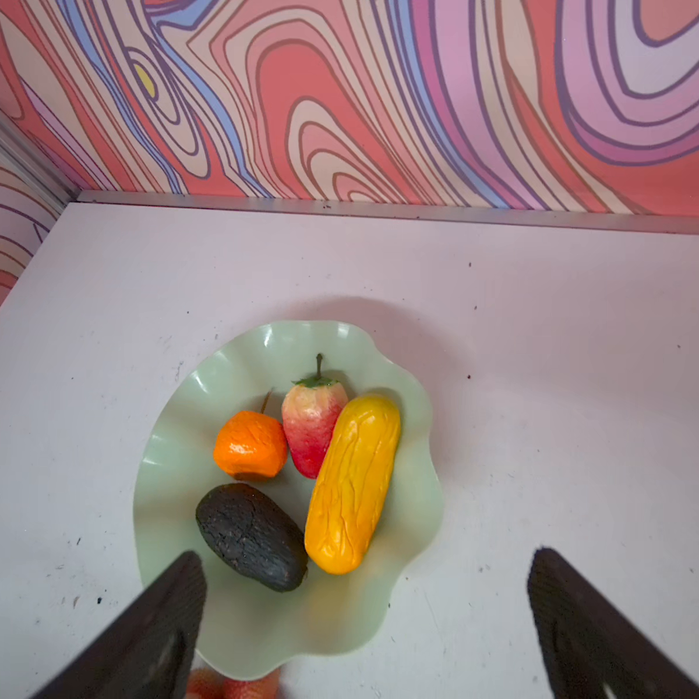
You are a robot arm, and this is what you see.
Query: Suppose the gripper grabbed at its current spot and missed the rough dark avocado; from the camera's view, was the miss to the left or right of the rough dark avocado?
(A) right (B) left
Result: A
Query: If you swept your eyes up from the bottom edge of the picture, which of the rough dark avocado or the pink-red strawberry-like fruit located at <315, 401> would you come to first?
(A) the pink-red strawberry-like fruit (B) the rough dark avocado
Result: B
